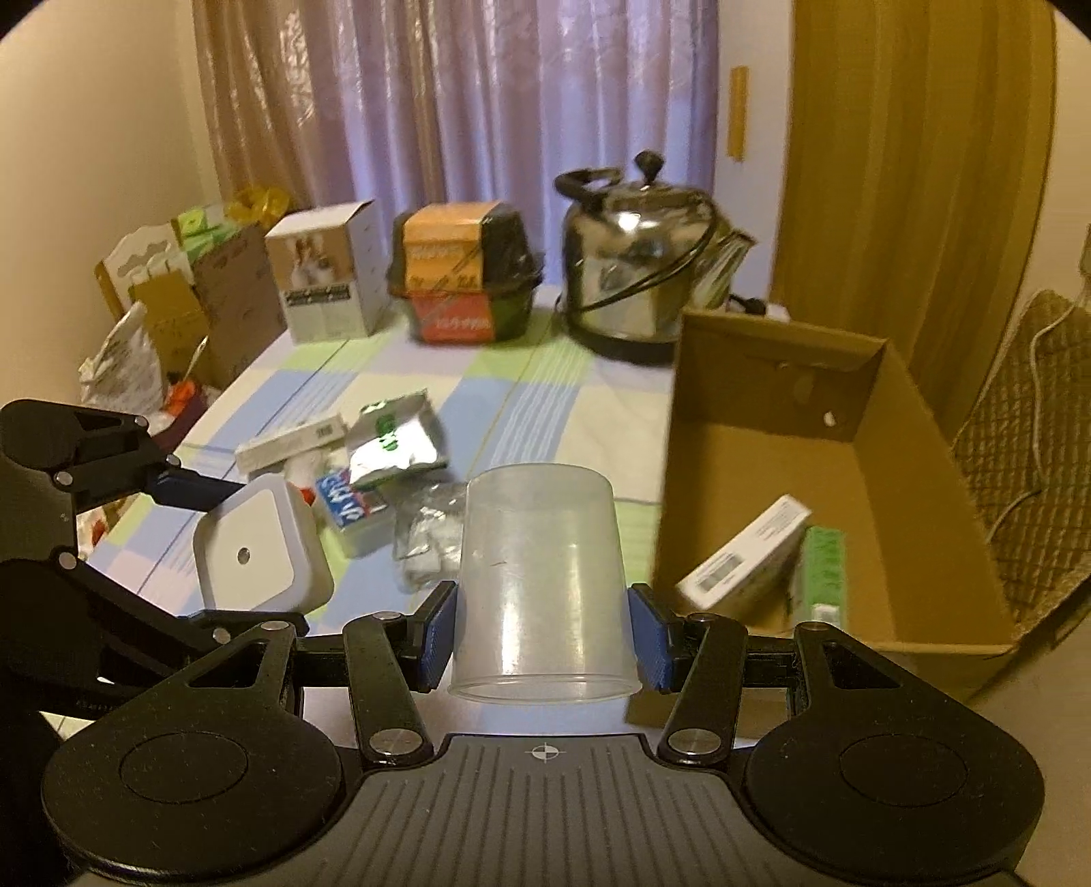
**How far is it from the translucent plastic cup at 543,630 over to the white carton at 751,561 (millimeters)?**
approx 225 mm

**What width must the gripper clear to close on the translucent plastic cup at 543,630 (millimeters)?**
About 45 mm.

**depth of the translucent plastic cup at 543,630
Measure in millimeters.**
Roughly 120 mm from the viewpoint.

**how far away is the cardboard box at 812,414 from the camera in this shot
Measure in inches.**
18.7 in, roughly.

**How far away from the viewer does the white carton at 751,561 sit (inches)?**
I'd estimate 11.9 in.

